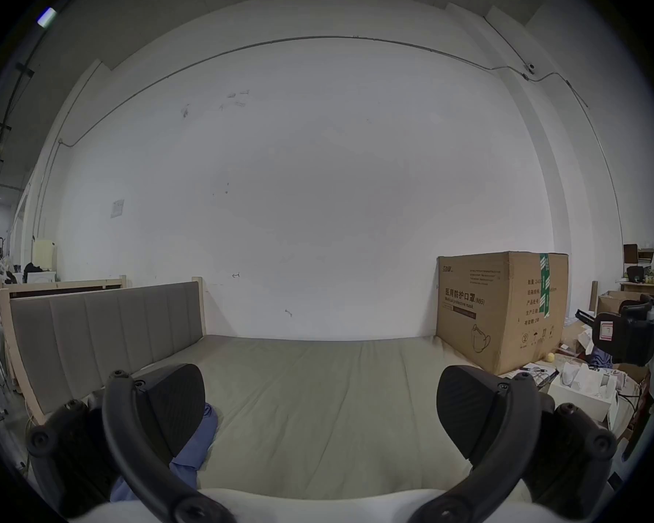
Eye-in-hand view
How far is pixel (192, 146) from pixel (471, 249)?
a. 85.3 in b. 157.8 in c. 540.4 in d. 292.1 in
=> a.
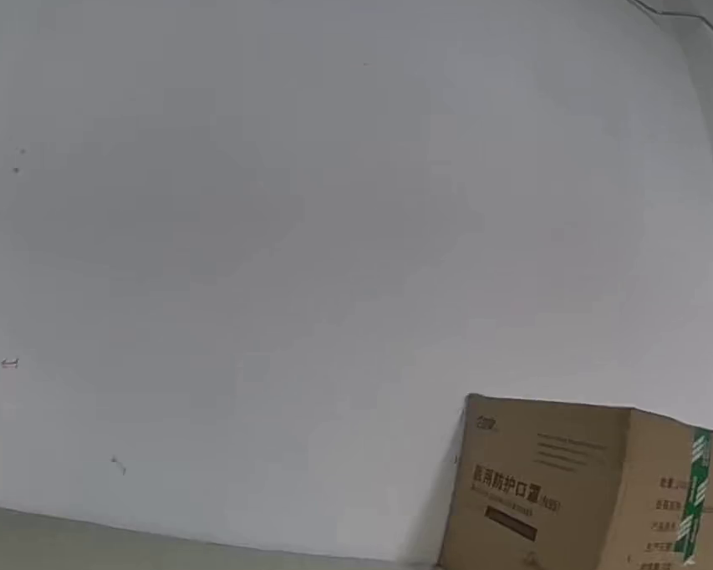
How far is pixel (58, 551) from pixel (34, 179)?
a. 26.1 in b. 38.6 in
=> b.
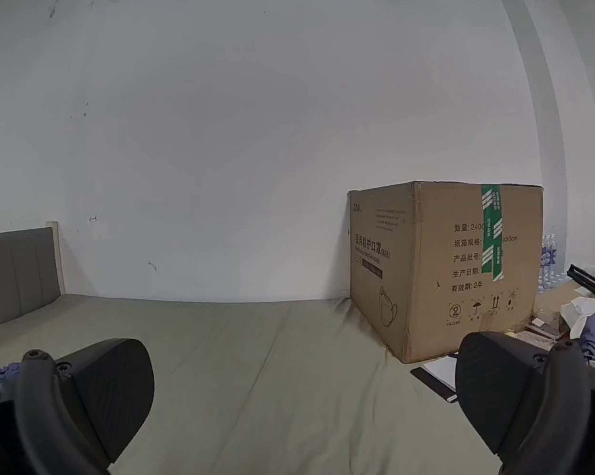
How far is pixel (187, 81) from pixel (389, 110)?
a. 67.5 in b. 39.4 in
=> b.
